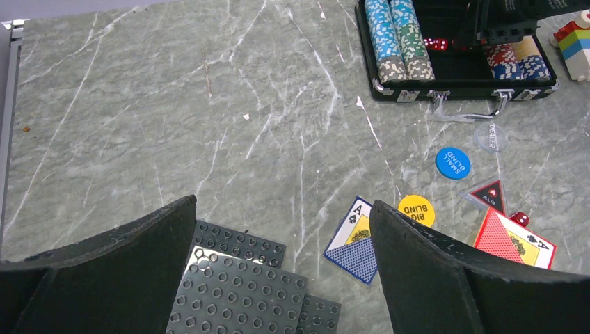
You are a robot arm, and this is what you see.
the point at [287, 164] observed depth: 42.4 centimeters
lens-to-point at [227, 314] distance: 30.1 centimeters
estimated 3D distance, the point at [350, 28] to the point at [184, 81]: 30.1 centimeters
